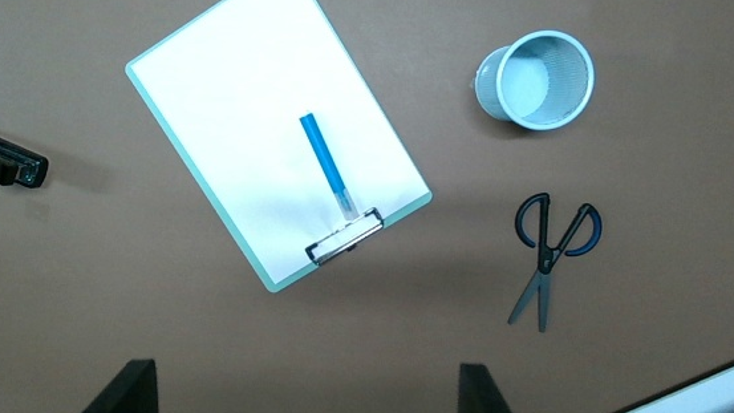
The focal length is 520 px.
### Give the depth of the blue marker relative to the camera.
The blue marker sits about 58.4 cm away.

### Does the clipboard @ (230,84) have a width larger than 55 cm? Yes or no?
no

